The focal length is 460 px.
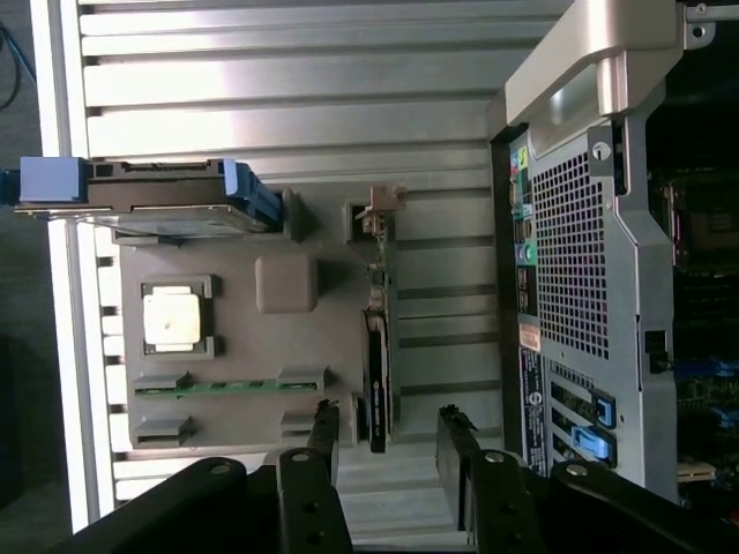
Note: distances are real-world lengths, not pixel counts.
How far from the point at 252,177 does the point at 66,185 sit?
0.082m

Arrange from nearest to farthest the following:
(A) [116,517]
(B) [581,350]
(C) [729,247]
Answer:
(A) [116,517]
(B) [581,350]
(C) [729,247]

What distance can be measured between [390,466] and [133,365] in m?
0.224

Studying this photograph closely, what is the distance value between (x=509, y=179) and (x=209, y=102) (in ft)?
0.805

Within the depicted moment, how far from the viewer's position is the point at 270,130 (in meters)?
0.364

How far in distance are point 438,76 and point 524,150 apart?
0.099 m

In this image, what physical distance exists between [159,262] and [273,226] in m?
0.113

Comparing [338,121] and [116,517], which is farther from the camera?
[338,121]

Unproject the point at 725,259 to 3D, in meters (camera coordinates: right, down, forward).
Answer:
(0.283, -0.018, 0.356)

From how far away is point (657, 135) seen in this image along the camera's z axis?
1.156 ft

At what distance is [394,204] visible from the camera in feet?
0.793

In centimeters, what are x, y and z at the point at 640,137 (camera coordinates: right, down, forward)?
(13.0, -6.9, 21.6)

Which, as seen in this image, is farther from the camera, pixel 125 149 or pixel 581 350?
pixel 125 149

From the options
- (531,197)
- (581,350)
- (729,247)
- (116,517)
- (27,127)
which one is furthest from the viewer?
(27,127)

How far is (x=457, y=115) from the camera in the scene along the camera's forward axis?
1.199ft

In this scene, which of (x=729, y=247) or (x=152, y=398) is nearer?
(x=152, y=398)

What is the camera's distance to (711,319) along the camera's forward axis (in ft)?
1.172

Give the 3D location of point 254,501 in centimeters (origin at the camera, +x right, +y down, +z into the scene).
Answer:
(-2.4, 4.7, 9.6)

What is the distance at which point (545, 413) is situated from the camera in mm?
358

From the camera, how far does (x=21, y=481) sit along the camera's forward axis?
124.0cm

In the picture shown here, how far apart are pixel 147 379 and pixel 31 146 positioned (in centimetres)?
122.7

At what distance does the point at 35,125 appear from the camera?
3.993ft

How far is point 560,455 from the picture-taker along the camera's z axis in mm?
331
